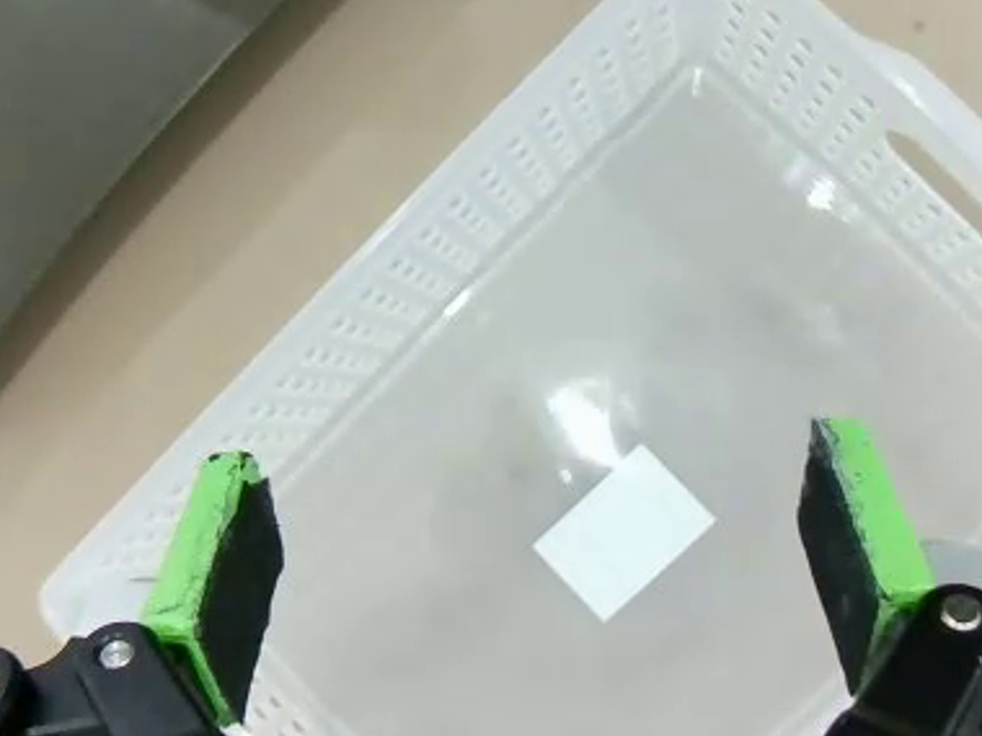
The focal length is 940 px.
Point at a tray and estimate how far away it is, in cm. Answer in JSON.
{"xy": [732, 223], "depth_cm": 30.8}
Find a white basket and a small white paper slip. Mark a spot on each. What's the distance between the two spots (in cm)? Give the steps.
White basket: pixel (709, 14), depth ≈ 28.6 cm
Small white paper slip: pixel (634, 525), depth ≈ 30.0 cm
Offset in the image plane ≈ 16.8 cm
Depth offset = 30.0 - 28.6 = 1.4 cm
Straight-line distance = √(offset in the image plane² + depth offset²) = √(16.8² + 1.4²) = 16.9 cm
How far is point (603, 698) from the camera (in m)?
0.293
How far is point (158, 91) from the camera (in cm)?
34.5
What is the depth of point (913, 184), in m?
0.263
